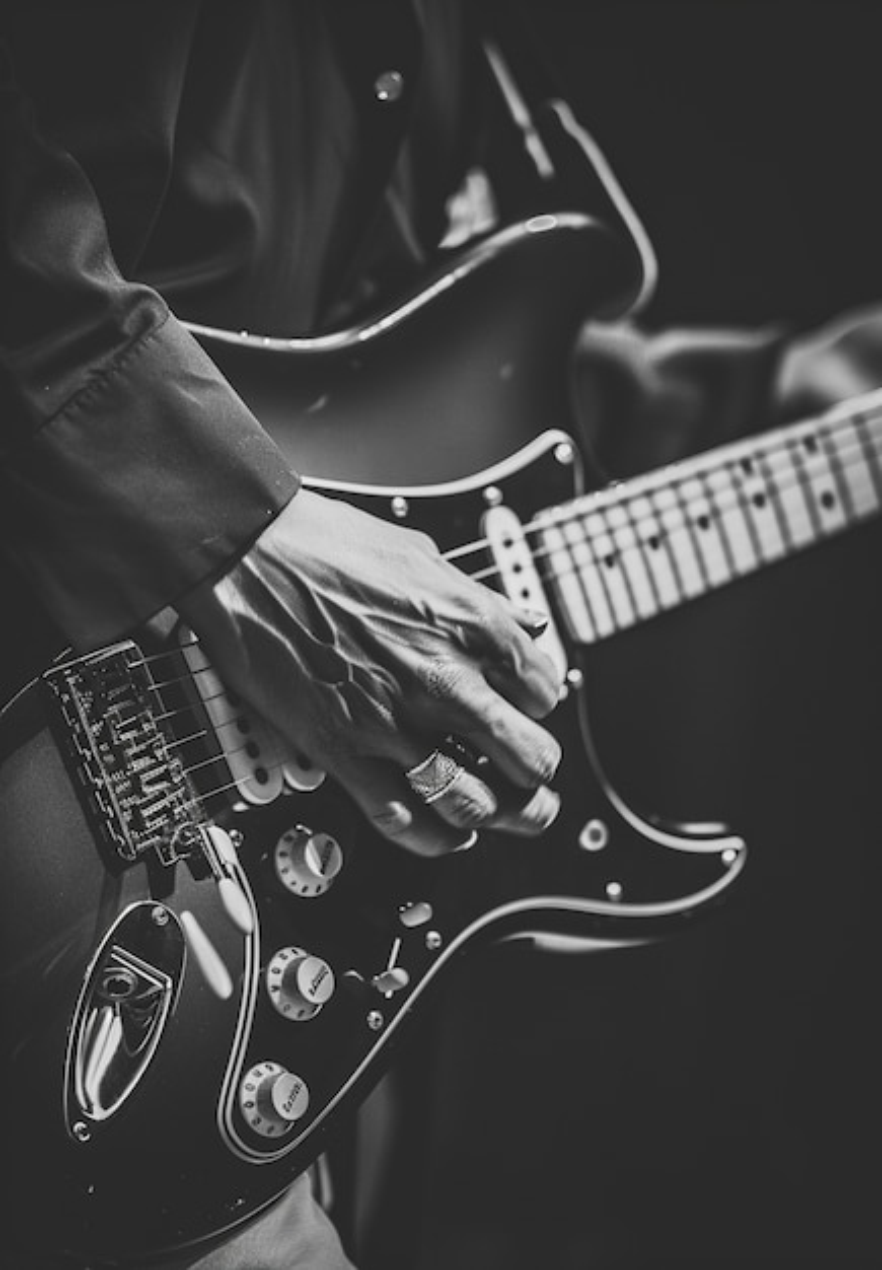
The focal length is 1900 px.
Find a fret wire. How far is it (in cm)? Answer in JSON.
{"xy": [641, 562], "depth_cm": 77.4}
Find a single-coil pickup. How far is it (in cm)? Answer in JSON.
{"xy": [522, 575], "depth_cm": 73.8}
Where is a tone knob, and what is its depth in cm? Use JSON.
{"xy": [272, 1098], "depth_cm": 65.8}
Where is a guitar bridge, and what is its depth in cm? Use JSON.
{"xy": [126, 757], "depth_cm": 63.2}
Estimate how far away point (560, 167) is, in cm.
81.7
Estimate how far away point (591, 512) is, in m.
0.760
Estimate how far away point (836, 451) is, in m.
0.838
